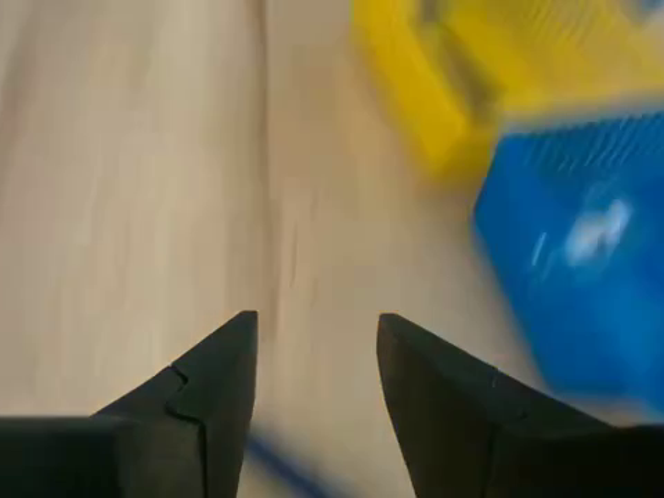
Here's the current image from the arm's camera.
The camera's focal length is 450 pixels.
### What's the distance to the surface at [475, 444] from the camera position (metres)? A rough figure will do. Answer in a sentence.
From the lens, the surface at [475, 444] is about 0.07 metres away.

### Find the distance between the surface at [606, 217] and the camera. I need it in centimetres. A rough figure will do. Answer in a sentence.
From where the picture was taken, the surface at [606, 217] is about 24 centimetres away.

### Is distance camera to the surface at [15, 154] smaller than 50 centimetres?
yes

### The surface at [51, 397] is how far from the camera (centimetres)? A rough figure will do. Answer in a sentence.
The depth of the surface at [51, 397] is 16 centimetres.

